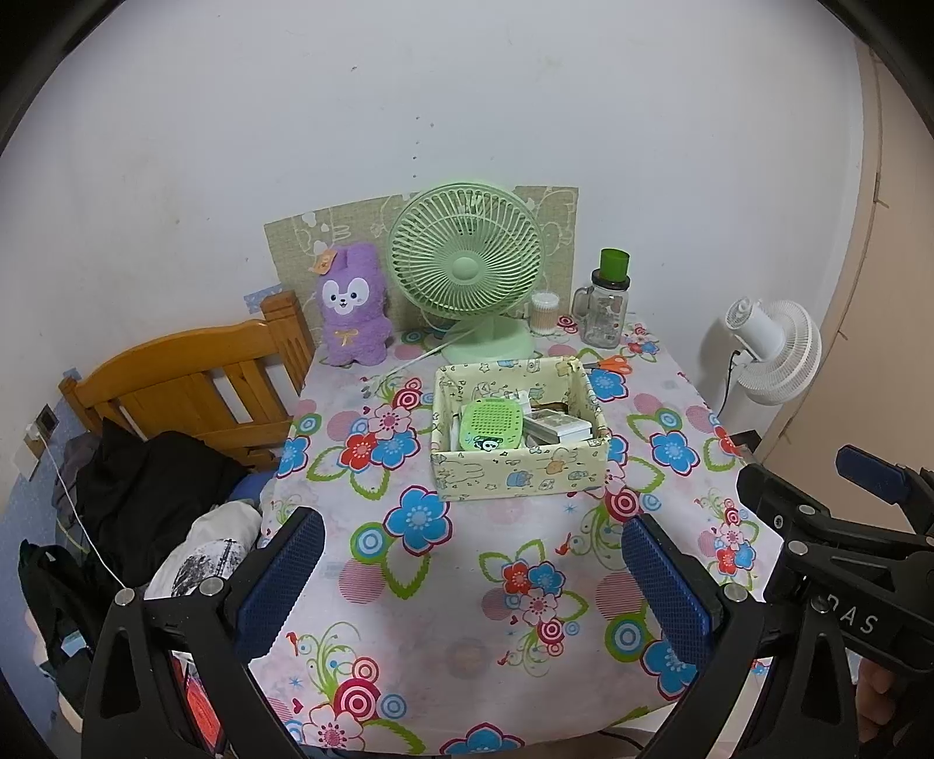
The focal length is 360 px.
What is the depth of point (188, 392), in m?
0.70
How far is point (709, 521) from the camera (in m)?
0.38
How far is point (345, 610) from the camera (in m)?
0.34
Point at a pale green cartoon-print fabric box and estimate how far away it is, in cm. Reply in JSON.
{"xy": [465, 475], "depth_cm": 39.4}
